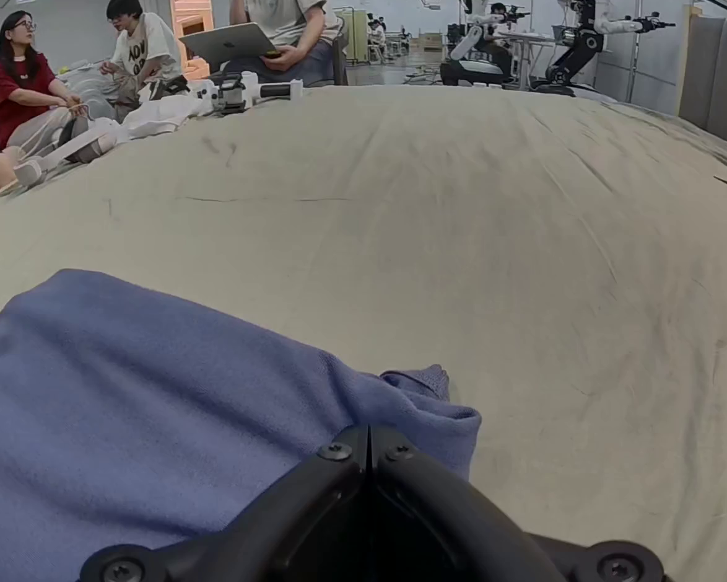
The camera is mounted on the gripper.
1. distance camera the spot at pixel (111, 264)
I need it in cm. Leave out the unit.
23.9
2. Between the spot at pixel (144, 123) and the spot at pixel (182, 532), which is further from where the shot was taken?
spot at pixel (144, 123)
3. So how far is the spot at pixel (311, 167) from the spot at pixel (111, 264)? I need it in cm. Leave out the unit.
22.0
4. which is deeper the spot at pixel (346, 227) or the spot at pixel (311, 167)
spot at pixel (311, 167)
